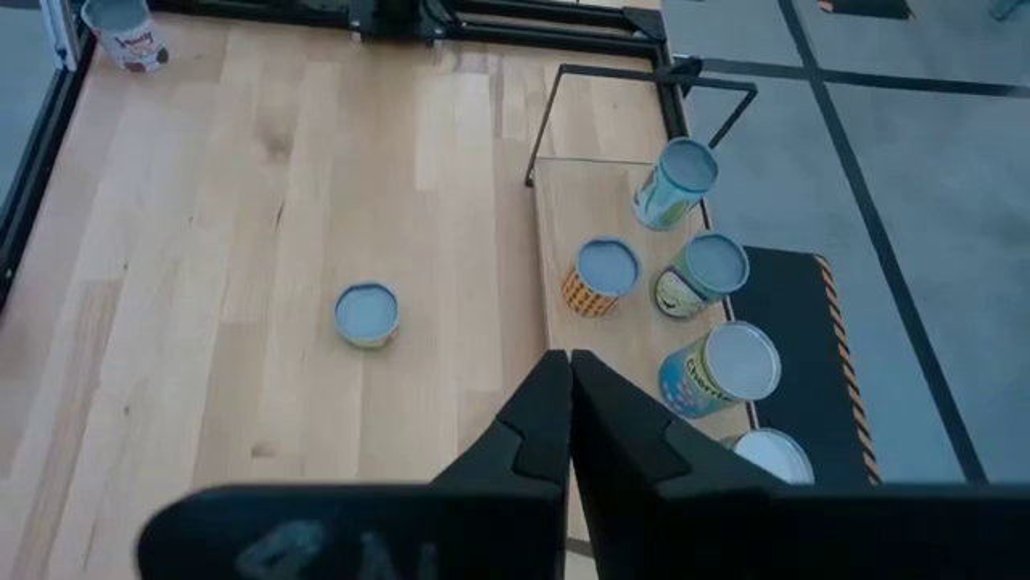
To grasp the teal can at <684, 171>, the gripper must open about 58 millimetres.
